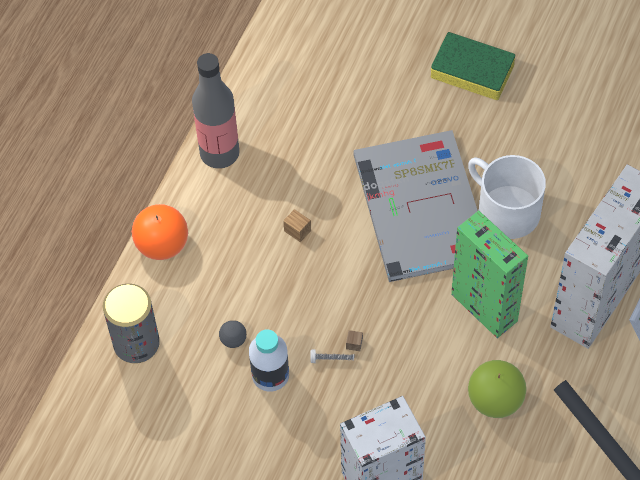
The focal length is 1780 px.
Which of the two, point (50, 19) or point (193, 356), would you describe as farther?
point (50, 19)

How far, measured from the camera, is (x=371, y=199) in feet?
8.563

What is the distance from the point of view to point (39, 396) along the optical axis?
332.0 cm

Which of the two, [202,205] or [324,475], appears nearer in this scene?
[324,475]

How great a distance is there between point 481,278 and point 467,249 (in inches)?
1.99

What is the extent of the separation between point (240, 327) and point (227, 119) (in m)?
0.305

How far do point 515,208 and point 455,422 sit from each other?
1.038ft

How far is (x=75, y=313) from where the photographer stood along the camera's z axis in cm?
340.5

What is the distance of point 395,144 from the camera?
8.716 ft

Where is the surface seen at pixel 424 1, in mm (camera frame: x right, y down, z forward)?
(165, -376, 2806)

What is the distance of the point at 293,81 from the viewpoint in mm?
2735

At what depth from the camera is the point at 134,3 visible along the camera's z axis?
3769mm

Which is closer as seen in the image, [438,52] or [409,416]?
[409,416]

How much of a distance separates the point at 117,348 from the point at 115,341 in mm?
21

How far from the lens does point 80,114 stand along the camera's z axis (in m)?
3.632

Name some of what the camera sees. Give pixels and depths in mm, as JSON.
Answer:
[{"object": "block", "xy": [297, 225], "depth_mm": 2572}, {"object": "box", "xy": [600, 262], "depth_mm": 2320}]

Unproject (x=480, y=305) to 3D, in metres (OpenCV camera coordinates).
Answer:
(0.224, 0.091, 2.483)

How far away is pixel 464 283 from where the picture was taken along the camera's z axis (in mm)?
2480
